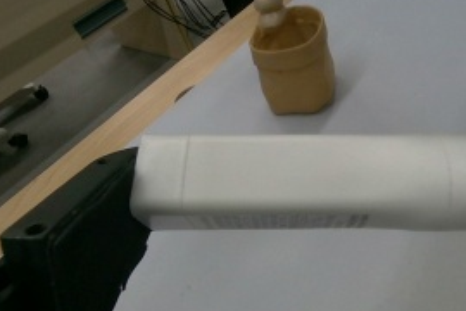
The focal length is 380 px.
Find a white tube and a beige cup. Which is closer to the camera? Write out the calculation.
White tube: pixel (396, 182), depth: about 8.0 cm
Beige cup: pixel (292, 99), depth: about 34.1 cm
Comparison: 8.0 < 34.1
Answer: white tube
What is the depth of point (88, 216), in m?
0.063
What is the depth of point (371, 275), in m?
0.238
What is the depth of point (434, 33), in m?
0.402
